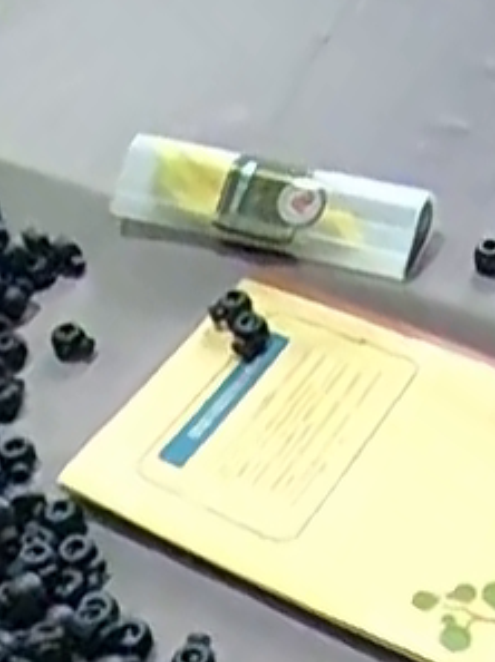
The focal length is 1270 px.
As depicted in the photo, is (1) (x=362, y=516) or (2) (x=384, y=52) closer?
(1) (x=362, y=516)

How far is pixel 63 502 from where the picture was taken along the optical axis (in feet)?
1.690

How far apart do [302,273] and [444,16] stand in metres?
0.246

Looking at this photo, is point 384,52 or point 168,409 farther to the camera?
point 384,52

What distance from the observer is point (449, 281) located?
572mm

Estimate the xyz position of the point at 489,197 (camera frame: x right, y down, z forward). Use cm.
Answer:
(11.8, -6.5, 60.8)

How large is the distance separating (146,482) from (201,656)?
0.269 feet

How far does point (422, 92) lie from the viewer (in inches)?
28.15

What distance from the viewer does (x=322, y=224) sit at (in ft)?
1.955

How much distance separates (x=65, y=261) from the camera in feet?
2.061

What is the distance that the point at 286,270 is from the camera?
58.8 cm

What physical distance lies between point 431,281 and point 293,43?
25.8cm

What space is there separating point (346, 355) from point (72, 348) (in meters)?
0.130

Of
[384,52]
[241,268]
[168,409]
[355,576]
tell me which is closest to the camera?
[355,576]

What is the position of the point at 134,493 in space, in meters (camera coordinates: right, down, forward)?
(-0.044, 0.065, 0.509)

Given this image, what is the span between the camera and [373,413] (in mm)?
520

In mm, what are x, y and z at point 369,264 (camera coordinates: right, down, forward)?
(56, -31, 576)

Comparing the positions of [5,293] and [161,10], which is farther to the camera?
[161,10]

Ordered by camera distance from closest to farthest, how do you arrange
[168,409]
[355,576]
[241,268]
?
[355,576]
[168,409]
[241,268]

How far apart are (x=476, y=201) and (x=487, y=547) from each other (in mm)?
200

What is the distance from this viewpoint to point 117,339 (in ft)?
1.957

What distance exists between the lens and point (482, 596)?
45.4 cm

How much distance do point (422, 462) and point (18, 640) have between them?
6.57 inches
